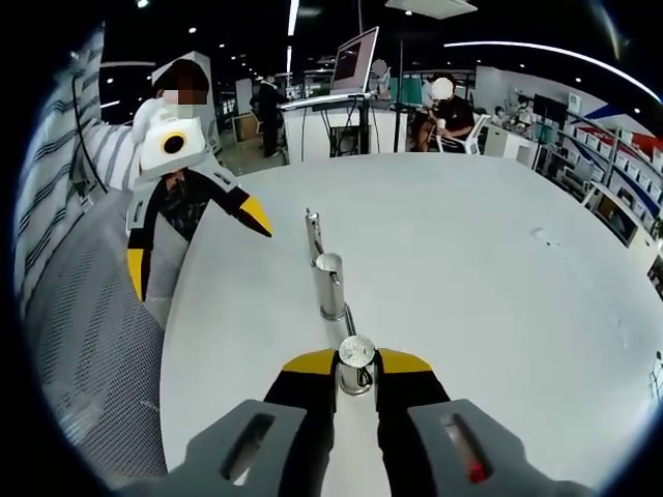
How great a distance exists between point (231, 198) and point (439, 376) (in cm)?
26.0

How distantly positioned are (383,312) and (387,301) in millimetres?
13

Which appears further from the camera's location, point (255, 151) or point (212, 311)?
point (255, 151)

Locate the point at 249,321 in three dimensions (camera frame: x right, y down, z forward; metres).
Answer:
(-0.093, 0.066, 0.190)

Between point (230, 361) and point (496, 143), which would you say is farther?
point (496, 143)

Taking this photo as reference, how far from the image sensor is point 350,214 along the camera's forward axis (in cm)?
32.8

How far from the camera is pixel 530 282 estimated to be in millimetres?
211

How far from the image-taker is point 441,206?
349mm

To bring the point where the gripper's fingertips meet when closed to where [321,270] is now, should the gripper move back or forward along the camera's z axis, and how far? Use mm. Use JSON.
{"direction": "forward", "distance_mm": 29}

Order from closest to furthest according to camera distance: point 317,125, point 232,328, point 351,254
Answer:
1. point 232,328
2. point 351,254
3. point 317,125

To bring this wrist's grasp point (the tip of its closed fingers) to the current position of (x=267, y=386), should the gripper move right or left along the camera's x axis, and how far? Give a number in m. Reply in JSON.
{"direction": "left", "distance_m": 0.066}

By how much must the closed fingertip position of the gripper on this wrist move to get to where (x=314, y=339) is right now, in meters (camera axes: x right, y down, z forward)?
(-0.031, 0.012, 0.053)

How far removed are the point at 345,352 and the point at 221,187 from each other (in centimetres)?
20.4

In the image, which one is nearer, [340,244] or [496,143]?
[340,244]

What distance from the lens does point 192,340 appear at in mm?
168

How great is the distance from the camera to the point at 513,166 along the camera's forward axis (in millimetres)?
647

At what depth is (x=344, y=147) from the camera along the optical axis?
2.521m

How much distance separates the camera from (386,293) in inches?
8.48

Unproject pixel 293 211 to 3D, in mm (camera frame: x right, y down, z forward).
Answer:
(-84, -67, 342)

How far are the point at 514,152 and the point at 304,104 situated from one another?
350.1 cm

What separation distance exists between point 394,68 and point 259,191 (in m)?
1.801

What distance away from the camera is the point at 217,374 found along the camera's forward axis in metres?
0.145

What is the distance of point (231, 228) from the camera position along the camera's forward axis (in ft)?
1.028

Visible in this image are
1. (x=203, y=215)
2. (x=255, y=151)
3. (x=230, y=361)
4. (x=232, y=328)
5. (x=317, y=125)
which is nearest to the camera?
(x=230, y=361)

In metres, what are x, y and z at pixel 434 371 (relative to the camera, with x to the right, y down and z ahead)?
(0.072, 0.096, 0.150)

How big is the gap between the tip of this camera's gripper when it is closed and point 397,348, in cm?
6.2

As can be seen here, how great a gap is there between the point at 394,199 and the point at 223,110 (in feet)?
18.174
